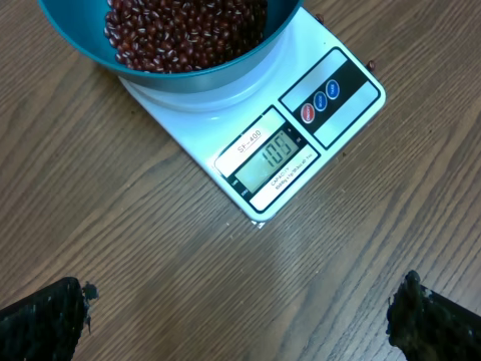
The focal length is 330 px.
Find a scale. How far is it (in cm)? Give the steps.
Pixel: (262, 129)
Edge pixels: (190, 153), (323, 26)
Apparent span = √((323 − 190)² + (153 − 26)²) = 184 px
Physical span ≈ 15.0 cm
Distance from the camera = focal length × physical span ÷ apparent span = 330 × 15.0 ÷ 184 = 26.9 cm
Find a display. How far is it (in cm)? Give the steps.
Pixel: (274, 154)
Edge pixels: (242, 184), (290, 138)
Apparent span = √((290 − 242)² + (184 − 138)²) = 66 px
Physical span ≈ 5.2 cm
Distance from the camera = focal length × physical span ÷ apparent span = 330 × 5.2 ÷ 66 = 26.0 cm
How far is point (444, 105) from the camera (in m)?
0.279
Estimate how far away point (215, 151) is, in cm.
25.2
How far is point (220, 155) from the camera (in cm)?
25.2
